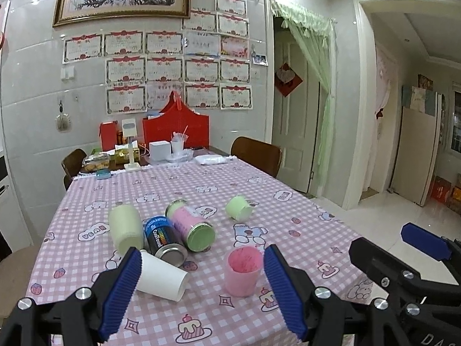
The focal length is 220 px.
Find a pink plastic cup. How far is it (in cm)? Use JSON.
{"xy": [244, 263], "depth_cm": 35.9}
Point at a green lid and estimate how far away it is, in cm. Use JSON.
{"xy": [202, 235], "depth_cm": 44.4}
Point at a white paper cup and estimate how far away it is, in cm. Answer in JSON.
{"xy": [163, 280], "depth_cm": 31.6}
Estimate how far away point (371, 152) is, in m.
2.144
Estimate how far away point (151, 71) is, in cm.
128.5
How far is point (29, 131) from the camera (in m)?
1.111
